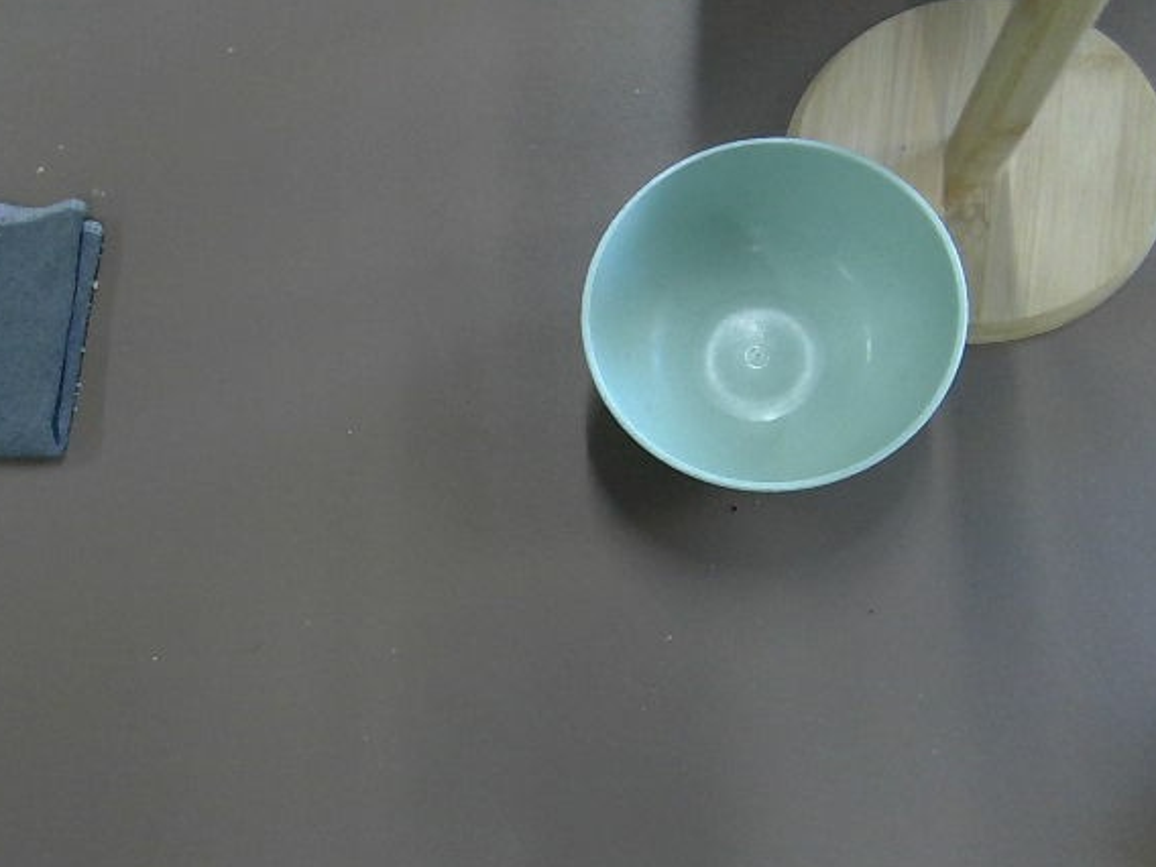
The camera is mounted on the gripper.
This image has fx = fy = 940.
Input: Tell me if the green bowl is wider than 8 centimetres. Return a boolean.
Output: True
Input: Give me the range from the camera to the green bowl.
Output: 38.5 centimetres.
